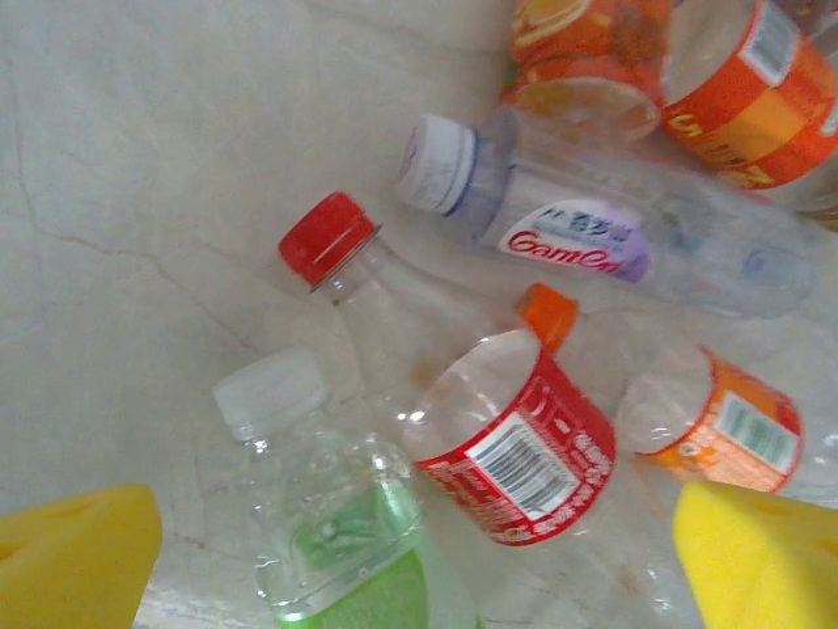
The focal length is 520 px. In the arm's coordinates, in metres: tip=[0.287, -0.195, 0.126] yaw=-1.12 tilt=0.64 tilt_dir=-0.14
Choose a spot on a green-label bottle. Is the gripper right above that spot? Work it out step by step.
Green-label bottle: pixel (327, 526)
Spot straight below the gripper: (302, 426)
Error right in the picture ≈ 0.000 m
Error up in the picture ≈ -0.025 m
Picture right, in the arm's axes = (cos(yaw), sin(yaw)) = (cos(-1.12), sin(-1.12)) = (0.436, -0.900)
Picture up, in the arm's axes = (-sin(yaw), cos(yaw)) = (0.900, 0.436)
Move = error right * picture right + error up * picture up = 0.000 * (0.436, -0.900) + (-0.025) * (0.900, 0.436) = (-0.023, -0.011) m
Goal = tip + move = (0.287, -0.195) + (-0.023, -0.011) = (0.264, -0.206) m
Distance to move = sqrt((-0.023)^2 + (-0.011)^2) = 0.025 m
Lined up (within 0.02 m)? 0.025 >= 0.02, so no
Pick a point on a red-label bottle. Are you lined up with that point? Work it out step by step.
Red-label bottle: pixel (517, 452)
Spot straight below the gripper: (302, 426)
Error right in the picture ≈ 0.052 m
Error up in the picture ≈ -0.002 m
Picture right, in the arm's axes = (cos(yaw), sin(yaw)) = (cos(-1.12), sin(-1.12)) = (0.436, -0.900)
Picture up, in the arm's axes = (-sin(yaw), cos(yaw)) = (0.900, 0.436)
Move = error right * picture right + error up * picture up = 0.052 * (0.436, -0.900) + (-0.002) * (0.900, 0.436) = (0.021, -0.048) m
Goal = tip + move = (0.287, -0.195) + (0.021, -0.048) = (0.308, -0.243) m
Distance to move = sqrt(0.021^2 + (-0.048)^2) = 0.052 m
Lined up (within 0.02 m)? 0.052 >= 0.02, so no
